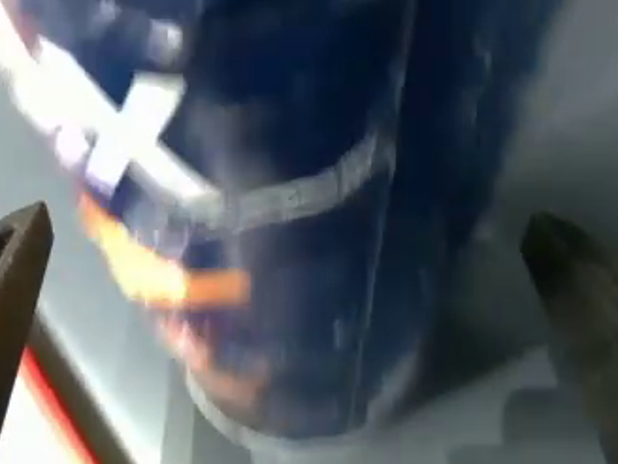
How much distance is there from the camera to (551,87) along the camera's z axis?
0.751 feet

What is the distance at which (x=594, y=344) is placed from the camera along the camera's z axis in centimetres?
10.3

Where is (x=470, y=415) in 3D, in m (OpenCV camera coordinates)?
(0.044, 0.051, 0.176)

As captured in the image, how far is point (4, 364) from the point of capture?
0.095 metres

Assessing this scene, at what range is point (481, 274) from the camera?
0.192 m

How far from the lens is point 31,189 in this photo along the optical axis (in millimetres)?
216

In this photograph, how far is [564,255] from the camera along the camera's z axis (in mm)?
111

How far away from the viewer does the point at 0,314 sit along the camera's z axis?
93 mm

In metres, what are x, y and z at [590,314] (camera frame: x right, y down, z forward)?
(0.045, 0.013, 0.104)

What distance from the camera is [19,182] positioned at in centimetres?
21.8

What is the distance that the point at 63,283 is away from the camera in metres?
0.200
